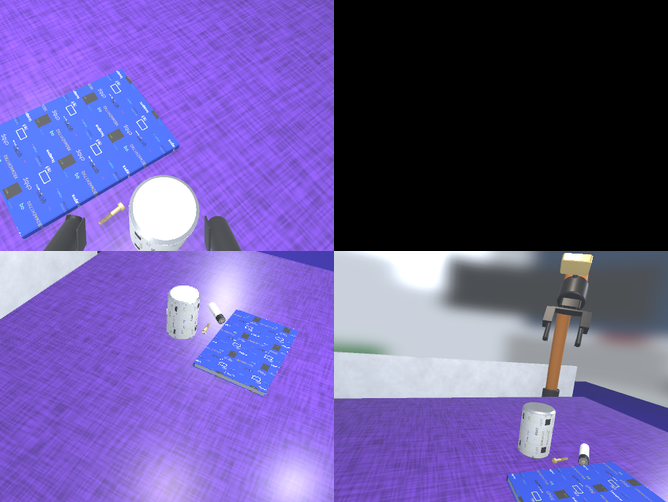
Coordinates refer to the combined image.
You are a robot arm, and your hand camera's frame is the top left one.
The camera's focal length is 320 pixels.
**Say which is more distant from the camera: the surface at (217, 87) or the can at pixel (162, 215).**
The surface at (217, 87)

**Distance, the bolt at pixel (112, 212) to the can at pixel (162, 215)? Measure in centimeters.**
About 12.0 centimeters

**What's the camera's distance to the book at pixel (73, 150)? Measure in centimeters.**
About 45.2 centimeters

